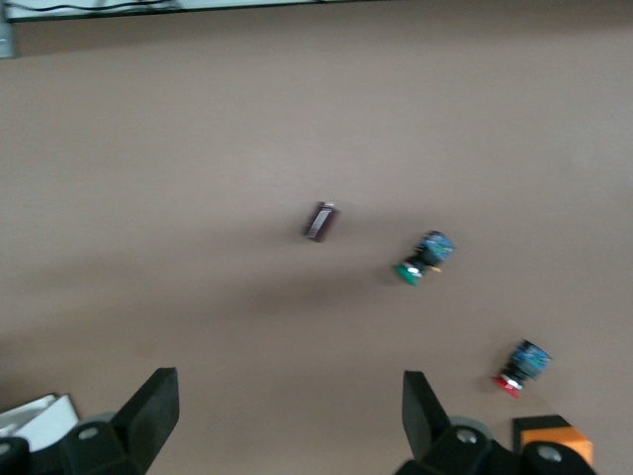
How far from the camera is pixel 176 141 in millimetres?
518

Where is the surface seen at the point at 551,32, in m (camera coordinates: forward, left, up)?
(0.504, -0.309, 0.275)

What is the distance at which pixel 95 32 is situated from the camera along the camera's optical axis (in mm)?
498

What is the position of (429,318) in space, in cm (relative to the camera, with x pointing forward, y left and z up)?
(55.5, -16.1, -11.5)

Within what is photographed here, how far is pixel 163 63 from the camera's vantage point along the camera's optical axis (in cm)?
50.4

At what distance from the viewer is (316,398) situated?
0.57 meters

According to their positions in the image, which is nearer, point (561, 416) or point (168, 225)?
point (168, 225)

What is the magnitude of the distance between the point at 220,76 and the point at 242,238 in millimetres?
219

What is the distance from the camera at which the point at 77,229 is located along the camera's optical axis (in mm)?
533

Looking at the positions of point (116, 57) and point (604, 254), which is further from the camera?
point (604, 254)

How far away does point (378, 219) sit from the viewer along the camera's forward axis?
53.4 cm

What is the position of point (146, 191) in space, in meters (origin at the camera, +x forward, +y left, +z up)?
(0.526, 0.238, 0.066)

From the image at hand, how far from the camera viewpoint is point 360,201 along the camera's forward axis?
1.741 ft

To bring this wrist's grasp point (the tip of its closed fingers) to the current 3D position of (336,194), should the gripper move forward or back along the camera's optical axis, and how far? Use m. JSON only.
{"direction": "forward", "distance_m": 0.365}

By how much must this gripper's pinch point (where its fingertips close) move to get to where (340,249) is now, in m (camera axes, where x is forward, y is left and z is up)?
(0.376, -0.041, 0.045)

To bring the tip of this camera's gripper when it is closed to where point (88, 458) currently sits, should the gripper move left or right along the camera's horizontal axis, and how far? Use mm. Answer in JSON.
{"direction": "left", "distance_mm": 47}

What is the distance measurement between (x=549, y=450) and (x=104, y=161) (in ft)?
1.88

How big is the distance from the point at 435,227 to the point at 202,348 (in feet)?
1.24

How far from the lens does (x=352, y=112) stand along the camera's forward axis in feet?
1.69

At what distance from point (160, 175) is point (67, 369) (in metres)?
0.32

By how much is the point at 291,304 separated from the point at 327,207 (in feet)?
0.49

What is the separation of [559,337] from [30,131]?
80.4cm

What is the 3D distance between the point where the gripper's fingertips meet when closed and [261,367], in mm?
426

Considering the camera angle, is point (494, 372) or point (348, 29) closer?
point (348, 29)

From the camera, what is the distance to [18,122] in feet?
1.68
